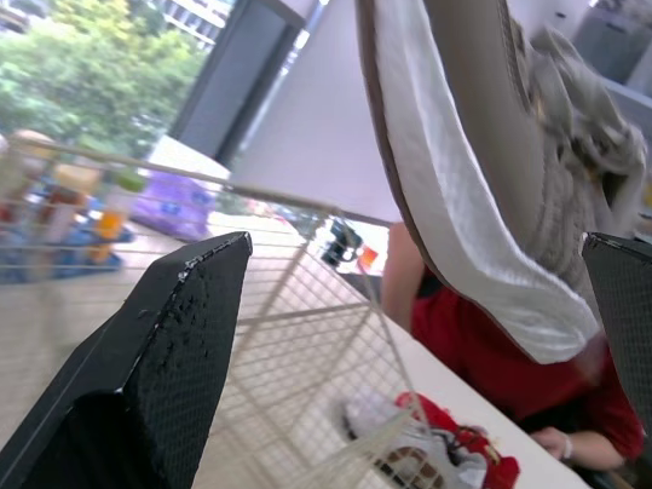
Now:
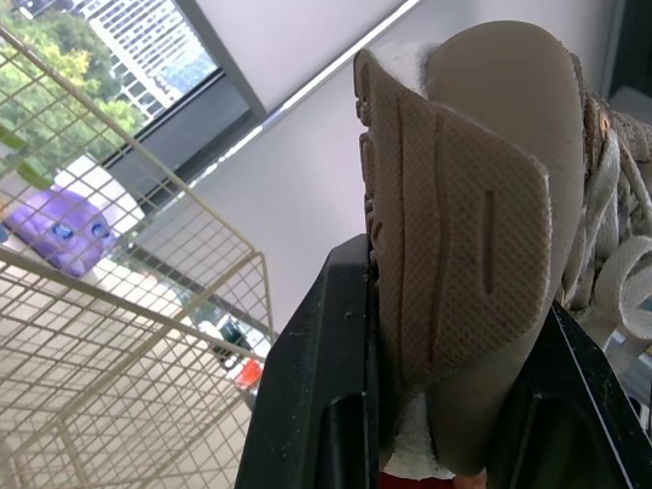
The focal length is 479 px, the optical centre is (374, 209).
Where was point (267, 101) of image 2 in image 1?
[301, 6]
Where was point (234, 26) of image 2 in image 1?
out of view
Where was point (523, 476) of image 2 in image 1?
on the gripper
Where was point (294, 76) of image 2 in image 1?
out of view
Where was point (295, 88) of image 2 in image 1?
out of view
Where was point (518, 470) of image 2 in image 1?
on the gripper
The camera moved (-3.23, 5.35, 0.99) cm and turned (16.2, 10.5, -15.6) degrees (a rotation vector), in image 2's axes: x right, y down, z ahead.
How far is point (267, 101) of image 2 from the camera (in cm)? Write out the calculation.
Match in image 1: (301, 6)
Lens distortion: small
With the camera's turn undone = (301, 6) rotated by (-16.2, -10.5, 15.6) degrees = (256, 124)
Parallax in y = 124 - 101 = 23 px
Pixels from centre = 124 - 209 = -85 px
Depth = (focal length · move down - pixels from centre · move ahead) / parallax = (479 · 5.35 - (-85) · 0.99) / 23 = (2562.65 - (-84.15)) / 23 = 2646.8 / 23 = 115.1 cm
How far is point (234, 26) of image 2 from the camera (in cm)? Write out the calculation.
Match in image 1: out of view, so can't triangulate
Estimated depth ≈ 98.2 cm
